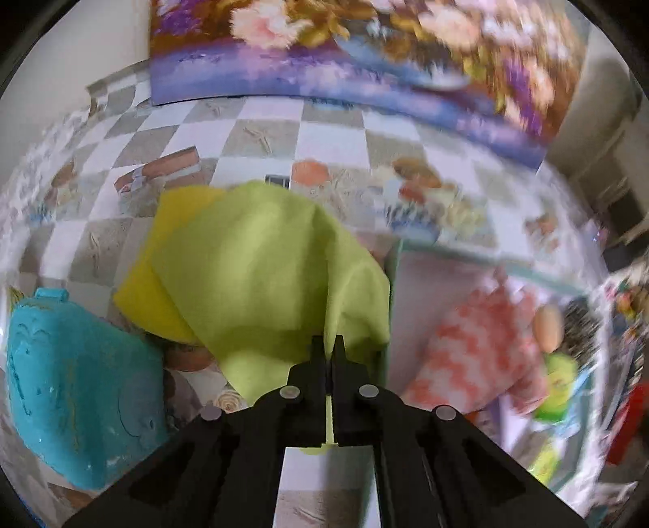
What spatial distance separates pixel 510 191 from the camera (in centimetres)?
23.6

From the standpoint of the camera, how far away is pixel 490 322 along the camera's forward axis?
4.62 inches

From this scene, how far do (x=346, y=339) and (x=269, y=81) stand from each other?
282mm

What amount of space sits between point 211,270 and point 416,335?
0.437ft

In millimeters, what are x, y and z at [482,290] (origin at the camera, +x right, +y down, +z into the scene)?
(129, 9, 173)

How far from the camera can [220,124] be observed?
20.4cm

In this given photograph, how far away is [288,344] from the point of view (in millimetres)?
123

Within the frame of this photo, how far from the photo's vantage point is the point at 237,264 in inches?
4.89

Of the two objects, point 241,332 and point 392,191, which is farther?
point 392,191

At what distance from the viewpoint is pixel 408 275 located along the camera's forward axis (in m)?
0.168

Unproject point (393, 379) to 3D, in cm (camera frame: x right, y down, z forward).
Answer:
(4.5, 6.4, 14.5)

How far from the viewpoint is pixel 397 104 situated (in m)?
0.237

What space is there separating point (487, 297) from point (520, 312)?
0.031 m

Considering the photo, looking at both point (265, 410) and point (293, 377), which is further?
point (293, 377)

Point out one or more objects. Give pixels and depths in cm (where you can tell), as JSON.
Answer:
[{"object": "lime-green cloth", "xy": [263, 276], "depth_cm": 12.6}, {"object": "teal plastic container", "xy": [73, 386]}, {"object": "yellow cloth", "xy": [143, 294], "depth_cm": 11.6}, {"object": "green-rimmed tray", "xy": [446, 252], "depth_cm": 15.7}]

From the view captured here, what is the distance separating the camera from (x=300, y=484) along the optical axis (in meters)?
0.118

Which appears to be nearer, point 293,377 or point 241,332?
point 293,377

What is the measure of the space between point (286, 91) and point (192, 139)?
4.80 inches
